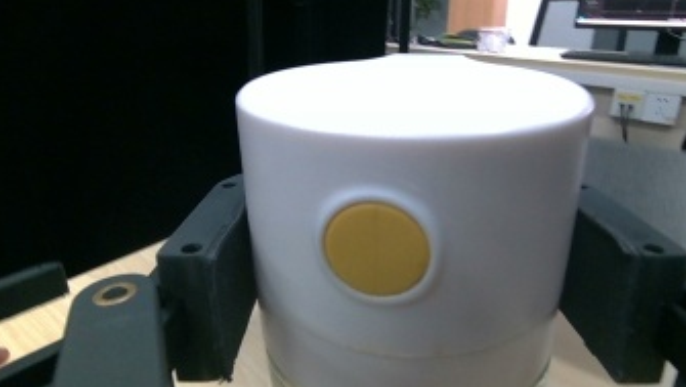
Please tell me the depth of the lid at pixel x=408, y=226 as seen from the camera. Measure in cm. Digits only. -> 5.8
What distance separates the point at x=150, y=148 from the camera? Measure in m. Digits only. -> 1.334
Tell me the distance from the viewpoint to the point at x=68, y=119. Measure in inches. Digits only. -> 45.4
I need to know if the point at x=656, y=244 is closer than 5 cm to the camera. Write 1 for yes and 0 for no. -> 0
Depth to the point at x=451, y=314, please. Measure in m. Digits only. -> 0.063
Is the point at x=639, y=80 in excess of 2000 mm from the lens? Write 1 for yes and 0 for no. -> 0
